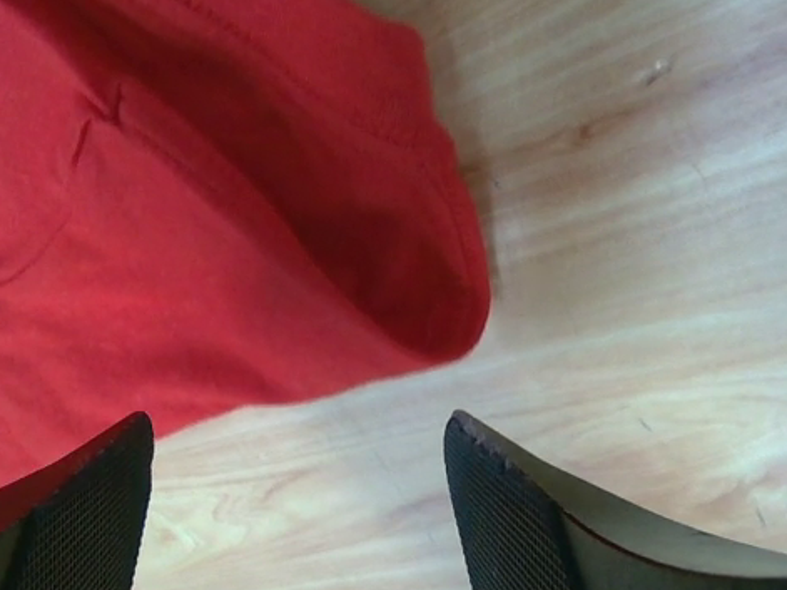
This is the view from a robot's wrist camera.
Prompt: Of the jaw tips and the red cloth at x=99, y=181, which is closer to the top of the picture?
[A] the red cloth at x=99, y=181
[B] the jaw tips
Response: A

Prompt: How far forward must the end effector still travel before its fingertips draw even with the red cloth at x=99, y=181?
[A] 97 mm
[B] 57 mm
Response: B

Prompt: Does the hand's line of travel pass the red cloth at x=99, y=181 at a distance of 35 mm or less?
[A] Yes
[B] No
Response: B

